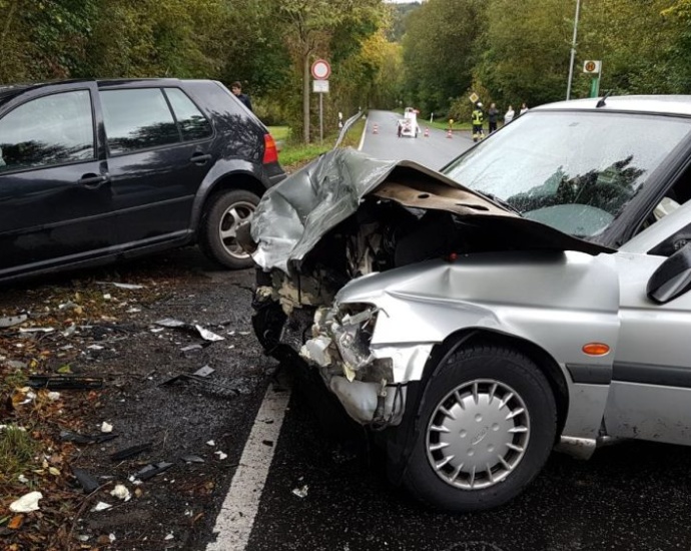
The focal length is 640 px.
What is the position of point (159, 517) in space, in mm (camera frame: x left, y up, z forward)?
(793, -1032, 2750)

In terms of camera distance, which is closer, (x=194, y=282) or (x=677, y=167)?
(x=677, y=167)

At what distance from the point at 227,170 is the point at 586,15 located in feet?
137

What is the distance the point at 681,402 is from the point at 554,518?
2.40 ft

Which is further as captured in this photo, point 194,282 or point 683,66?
point 683,66

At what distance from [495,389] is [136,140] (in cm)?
417

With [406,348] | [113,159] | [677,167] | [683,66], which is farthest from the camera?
[683,66]

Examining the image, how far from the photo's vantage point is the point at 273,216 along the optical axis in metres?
3.67

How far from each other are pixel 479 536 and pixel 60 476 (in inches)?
75.7

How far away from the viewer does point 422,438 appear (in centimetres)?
260

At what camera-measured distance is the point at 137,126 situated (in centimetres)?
567

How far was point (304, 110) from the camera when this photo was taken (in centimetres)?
2386

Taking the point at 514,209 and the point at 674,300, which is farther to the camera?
the point at 514,209

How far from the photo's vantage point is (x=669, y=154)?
9.89ft

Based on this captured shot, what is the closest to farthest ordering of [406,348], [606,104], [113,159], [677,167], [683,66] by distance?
[406,348] < [677,167] < [606,104] < [113,159] < [683,66]

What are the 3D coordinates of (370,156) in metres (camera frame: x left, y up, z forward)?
(-0.12, 0.60, 3.26)

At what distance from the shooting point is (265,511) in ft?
9.16

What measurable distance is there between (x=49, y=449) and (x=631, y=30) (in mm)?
27690

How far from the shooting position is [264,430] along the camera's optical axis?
348 cm

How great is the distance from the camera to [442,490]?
2689 mm

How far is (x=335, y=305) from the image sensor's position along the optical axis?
2643mm

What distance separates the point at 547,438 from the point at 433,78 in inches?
3115

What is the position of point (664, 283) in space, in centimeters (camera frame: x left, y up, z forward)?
(-130, -3, 262)
